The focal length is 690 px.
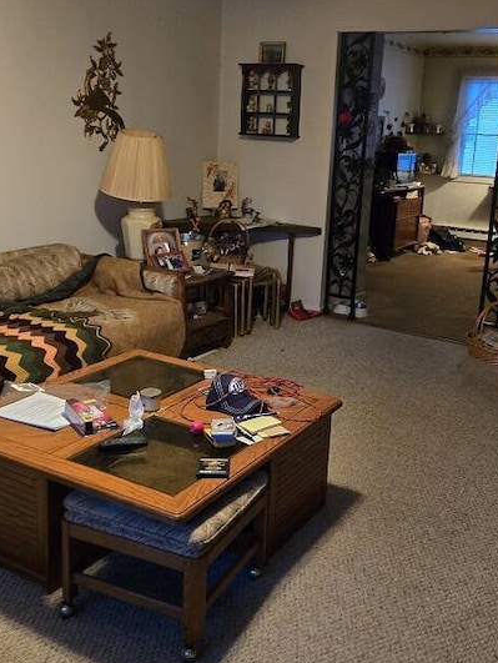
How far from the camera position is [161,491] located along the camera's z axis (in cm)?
185

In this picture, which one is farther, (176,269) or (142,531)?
(176,269)

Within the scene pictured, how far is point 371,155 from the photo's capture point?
16.7 feet

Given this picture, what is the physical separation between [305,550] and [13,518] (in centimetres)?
97

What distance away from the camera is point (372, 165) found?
17.0 feet

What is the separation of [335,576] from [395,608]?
0.22 metres

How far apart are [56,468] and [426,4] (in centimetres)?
390

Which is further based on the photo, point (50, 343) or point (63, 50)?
point (63, 50)

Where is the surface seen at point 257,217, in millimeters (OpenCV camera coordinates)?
(70, -884, 5303)

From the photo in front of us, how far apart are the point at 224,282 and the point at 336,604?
260 centimetres

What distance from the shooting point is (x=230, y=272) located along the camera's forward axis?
173 inches

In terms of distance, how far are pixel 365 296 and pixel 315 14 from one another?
7.47 feet

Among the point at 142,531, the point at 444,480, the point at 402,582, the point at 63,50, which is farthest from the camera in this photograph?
the point at 63,50

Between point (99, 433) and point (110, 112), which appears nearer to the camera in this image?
point (99, 433)

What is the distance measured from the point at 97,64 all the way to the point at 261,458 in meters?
3.18

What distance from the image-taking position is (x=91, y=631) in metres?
2.00

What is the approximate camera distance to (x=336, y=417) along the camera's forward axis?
3.47 metres

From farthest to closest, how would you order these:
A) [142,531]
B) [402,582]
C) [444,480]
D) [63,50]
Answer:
[63,50] → [444,480] → [402,582] → [142,531]

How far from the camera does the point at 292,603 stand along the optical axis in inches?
83.6

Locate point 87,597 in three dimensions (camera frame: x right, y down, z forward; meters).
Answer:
(-0.49, 0.81, 2.15)

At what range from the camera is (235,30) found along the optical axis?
5239 mm

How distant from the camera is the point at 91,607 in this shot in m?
2.10

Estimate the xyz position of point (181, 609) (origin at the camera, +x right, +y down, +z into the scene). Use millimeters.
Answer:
(-179, 744, 1873)
